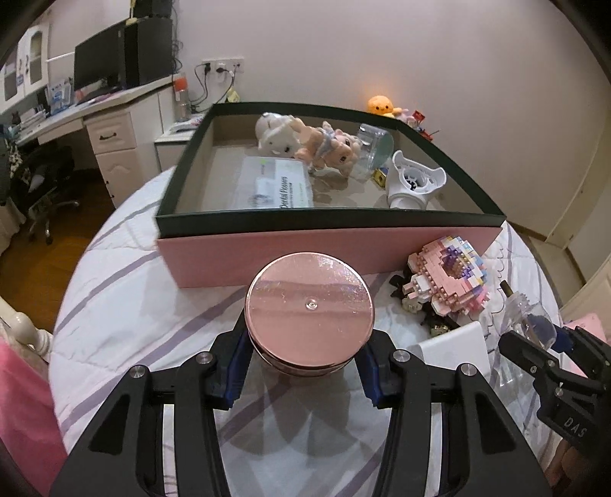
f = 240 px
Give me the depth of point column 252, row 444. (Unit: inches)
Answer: I'd estimate 3.4 in.
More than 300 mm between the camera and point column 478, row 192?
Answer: Nope.
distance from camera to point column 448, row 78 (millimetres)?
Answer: Close to 889 mm.
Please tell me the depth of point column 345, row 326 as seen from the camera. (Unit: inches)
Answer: Looks like 3.1 in.
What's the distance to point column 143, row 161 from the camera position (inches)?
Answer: The camera is 34.2 in from point column 143, row 161.
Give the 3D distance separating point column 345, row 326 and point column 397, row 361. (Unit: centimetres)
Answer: My estimate is 2.4 cm.
